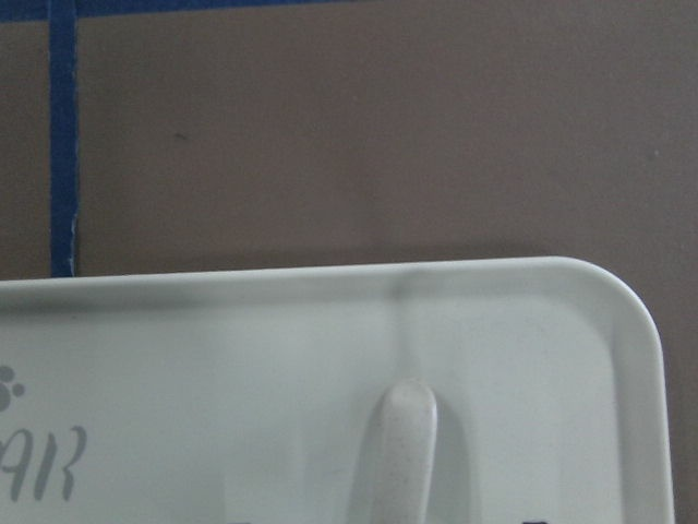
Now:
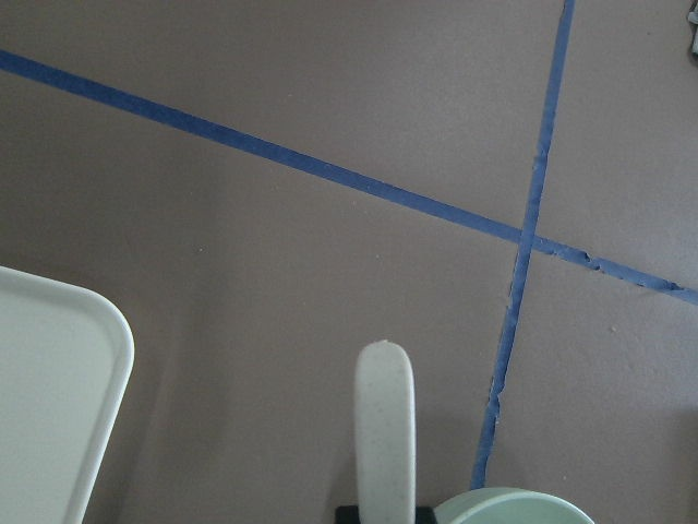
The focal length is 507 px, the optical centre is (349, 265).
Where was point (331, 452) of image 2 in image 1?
out of view
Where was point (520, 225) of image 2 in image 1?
out of view
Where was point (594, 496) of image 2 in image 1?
out of view
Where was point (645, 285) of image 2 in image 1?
out of view
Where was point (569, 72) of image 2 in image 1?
out of view
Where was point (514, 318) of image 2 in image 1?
out of view
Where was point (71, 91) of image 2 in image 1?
out of view
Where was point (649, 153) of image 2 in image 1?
out of view
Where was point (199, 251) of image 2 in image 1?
[649, 155]
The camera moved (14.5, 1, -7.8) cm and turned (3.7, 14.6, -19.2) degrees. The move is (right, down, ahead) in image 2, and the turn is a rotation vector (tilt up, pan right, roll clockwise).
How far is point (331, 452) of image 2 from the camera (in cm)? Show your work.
Same point in image 1: out of view, so can't triangulate
Estimated depth ≈ 28.9 cm
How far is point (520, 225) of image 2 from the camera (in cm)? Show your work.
Same point in image 1: out of view, so can't triangulate
Estimated depth ≈ 33.7 cm
